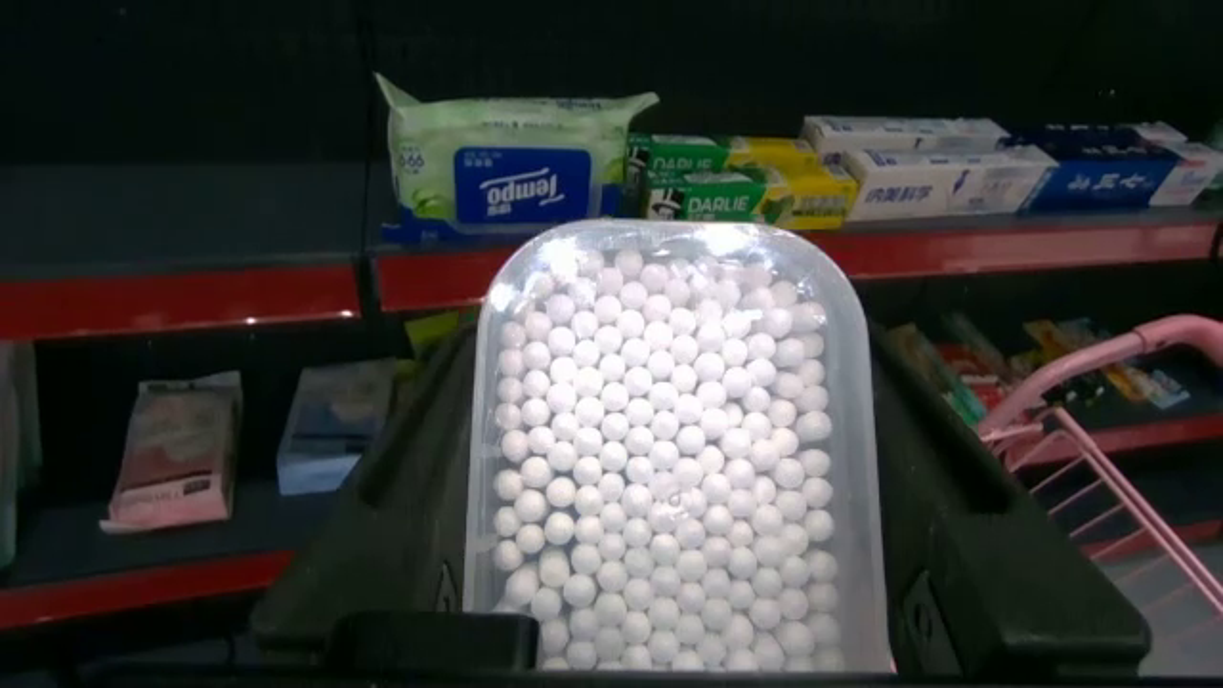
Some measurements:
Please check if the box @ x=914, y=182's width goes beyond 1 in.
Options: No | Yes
Yes
